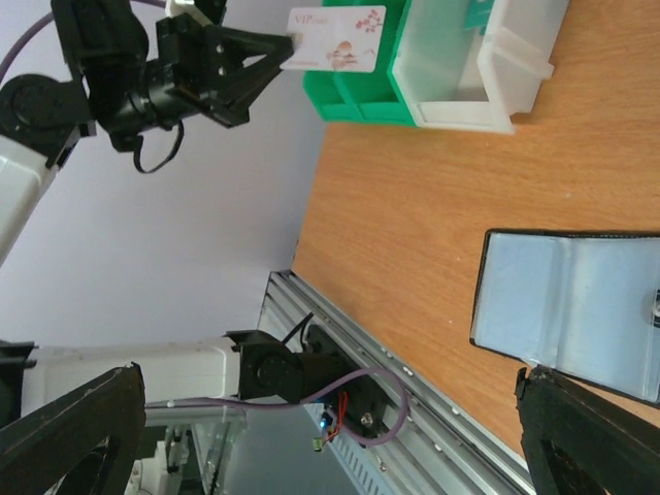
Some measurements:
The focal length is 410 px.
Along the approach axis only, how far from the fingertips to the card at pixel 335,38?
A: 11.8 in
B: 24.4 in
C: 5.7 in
A
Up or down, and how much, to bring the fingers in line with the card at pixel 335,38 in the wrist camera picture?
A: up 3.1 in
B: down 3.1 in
A
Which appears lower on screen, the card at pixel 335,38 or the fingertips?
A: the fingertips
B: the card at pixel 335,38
A
